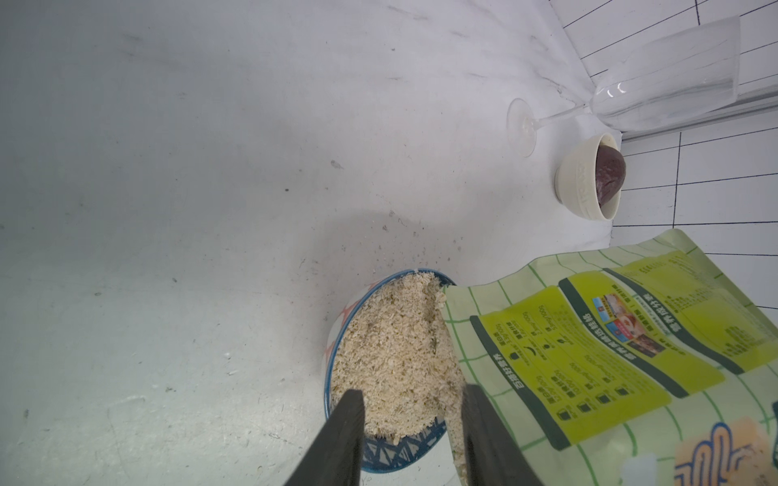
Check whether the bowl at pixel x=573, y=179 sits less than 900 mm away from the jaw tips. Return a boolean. True
